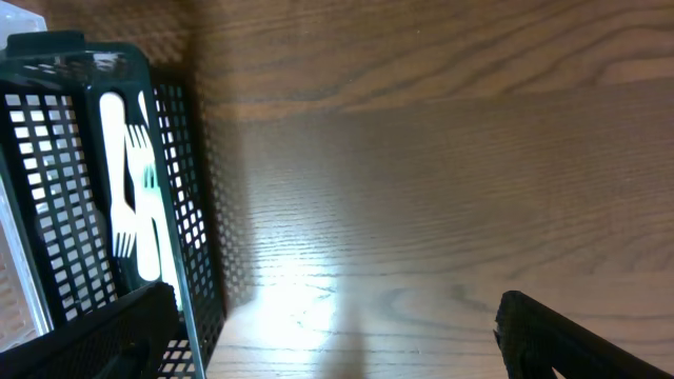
Measured along the approach axis, the fingertips are short of the basket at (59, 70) by 20 cm.
To grasp the basket, the jaws have to slide left.
